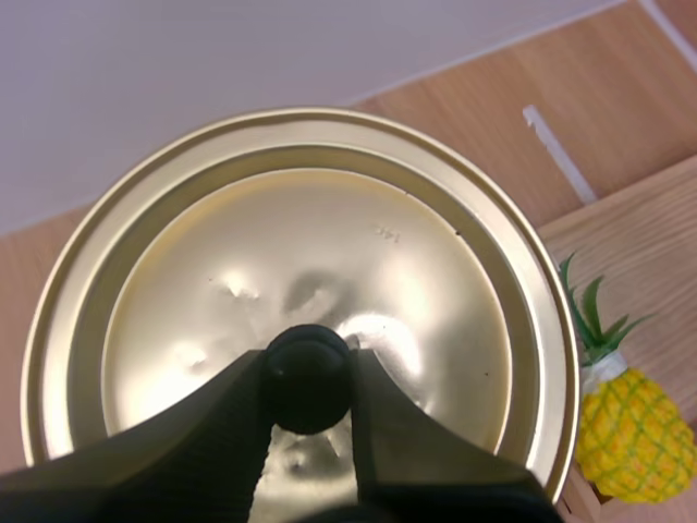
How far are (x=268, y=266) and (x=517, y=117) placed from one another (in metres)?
0.267

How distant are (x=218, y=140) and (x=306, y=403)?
8.6 cm

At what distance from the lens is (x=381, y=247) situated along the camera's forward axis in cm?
14.4

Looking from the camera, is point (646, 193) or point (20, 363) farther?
point (646, 193)

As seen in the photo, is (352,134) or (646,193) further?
(646,193)

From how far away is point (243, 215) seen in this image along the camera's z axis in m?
0.142

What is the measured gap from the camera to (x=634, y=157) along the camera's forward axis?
12.79 inches

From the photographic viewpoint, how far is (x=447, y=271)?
14.4cm

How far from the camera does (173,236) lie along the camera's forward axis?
0.139 m

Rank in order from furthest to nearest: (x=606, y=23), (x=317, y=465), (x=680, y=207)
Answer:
(x=606, y=23) → (x=680, y=207) → (x=317, y=465)

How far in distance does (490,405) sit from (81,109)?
0.328 meters

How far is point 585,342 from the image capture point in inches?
8.81

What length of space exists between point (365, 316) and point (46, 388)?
3.90 inches

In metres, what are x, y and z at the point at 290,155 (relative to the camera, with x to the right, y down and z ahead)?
(-0.022, -0.035, 0.140)

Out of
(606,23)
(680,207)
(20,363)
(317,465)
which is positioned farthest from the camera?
(606,23)

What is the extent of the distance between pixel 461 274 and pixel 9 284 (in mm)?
278

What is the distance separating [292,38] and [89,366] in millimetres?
290

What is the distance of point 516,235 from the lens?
0.136m

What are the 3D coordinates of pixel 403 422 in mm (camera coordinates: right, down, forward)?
(8, 28, 73)

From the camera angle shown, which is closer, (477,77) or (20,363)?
(20,363)

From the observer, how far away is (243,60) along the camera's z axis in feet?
1.056

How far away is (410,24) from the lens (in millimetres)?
338

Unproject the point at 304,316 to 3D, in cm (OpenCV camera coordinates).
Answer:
(-1.7, 1.9, 14.1)
